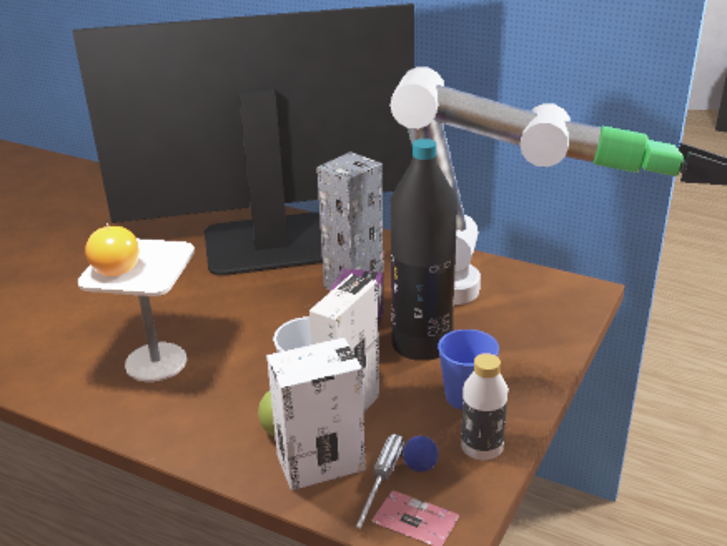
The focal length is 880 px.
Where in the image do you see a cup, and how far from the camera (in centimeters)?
(461,352), 117.0 centimeters

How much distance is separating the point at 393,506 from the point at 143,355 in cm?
45.2

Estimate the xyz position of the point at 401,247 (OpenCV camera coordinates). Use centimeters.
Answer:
(5.0, -3.4, 115.7)

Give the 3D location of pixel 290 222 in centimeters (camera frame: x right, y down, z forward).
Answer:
(-13.1, -9.1, 157.8)

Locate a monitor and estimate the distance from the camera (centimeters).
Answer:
[245, 120], 137.4 centimeters

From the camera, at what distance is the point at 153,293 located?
3.628 feet

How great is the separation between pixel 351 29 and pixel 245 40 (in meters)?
0.164

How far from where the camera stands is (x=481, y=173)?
5.665ft

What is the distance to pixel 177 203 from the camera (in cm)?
145.2

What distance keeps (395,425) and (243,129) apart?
1.773 ft

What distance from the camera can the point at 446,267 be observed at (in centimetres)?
117.2

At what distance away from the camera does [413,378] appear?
1.207 metres

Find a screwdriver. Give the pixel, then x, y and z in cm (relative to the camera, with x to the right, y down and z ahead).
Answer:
(383, 470), at (2.4, 23.2, 103.3)

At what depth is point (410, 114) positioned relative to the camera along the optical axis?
1.212m

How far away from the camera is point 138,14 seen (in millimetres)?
1945

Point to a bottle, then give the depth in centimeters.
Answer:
[484, 410], 102.8 centimeters

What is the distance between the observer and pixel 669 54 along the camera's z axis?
144.8 cm

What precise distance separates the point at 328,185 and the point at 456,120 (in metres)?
0.214
